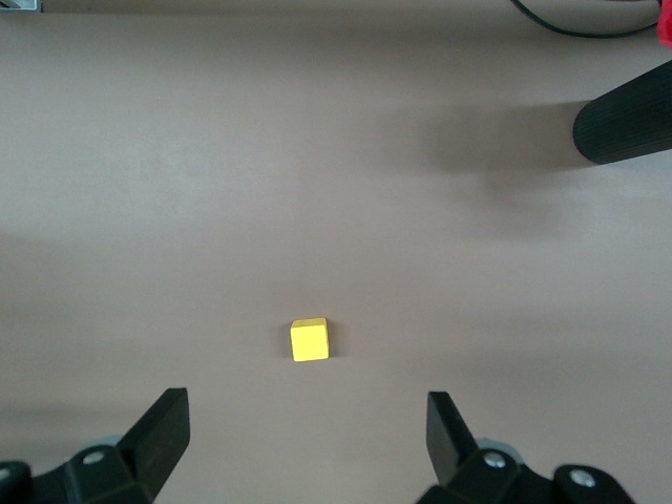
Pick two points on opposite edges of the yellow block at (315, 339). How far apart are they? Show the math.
Actual span ≈ 5.4 cm
Edges: (291, 341), (329, 338)
Span in the image = √((329 − 291)² + (341 − 338)²) = 38 px
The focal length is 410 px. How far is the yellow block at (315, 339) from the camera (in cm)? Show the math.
Distance = focal length × actual span ÷ span in the image = 410 × 5.4 ÷ 38 = 58.3 cm
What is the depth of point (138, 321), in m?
0.634
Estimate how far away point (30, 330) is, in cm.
63.9
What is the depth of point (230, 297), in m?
0.626
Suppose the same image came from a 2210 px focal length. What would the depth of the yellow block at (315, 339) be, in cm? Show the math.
Distance = focal length × actual span ÷ span in the image = 2210 × 5.4 ÷ 38 = 314.1 cm
